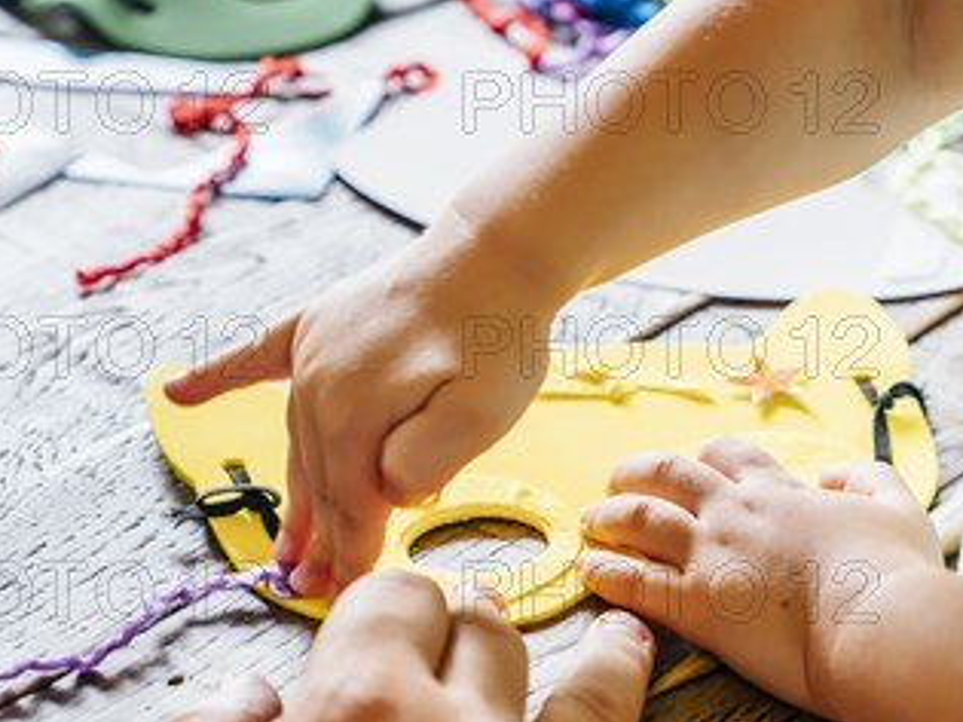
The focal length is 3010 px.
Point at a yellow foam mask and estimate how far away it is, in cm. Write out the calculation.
Pixel: (588, 432)
Edges: (203, 506), (906, 383)
Span in the image = √((906 - 203)² + (506 - 383)²) = 714 px
Real span ≈ 16.0 cm
Depth = focal length × real span / span in the image = 3010 × 16.0 / 714 = 67.5 cm
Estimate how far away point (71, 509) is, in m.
0.634
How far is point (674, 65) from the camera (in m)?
0.673
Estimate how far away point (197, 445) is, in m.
0.648
